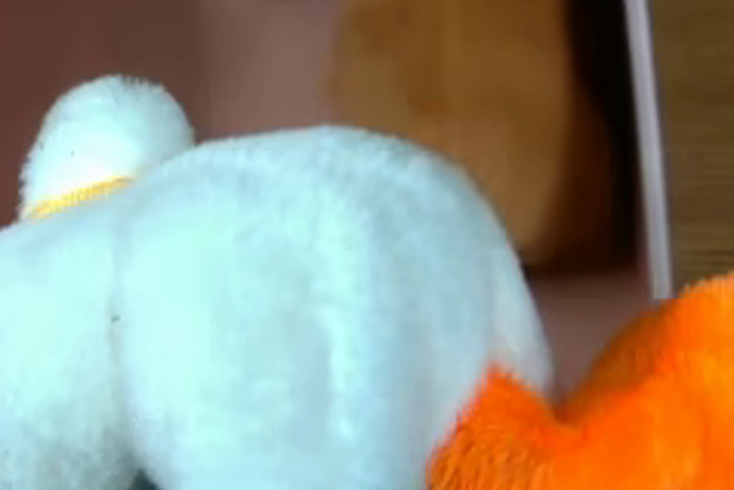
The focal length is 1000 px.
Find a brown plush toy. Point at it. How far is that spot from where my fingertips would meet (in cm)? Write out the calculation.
Where the fingertips would meet: pixel (297, 477), depth: about 9.5 cm
Brown plush toy: pixel (454, 78), depth: about 24.1 cm
Forward = object depth - fingertip depth = 24.1 - 9.5 = 14.6 cm
Right of the fingertips: about 3.8 cm
Down from the fingertips: about -4.3 cm
Distance = sqrt(forward^2 + right^2 + down^2) = sqrt(14.6^2 + 3.8^2 + (-4.3)^2) = 15.7 cm
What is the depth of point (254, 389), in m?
0.078
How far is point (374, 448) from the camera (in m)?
0.078
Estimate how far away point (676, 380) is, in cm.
9.3
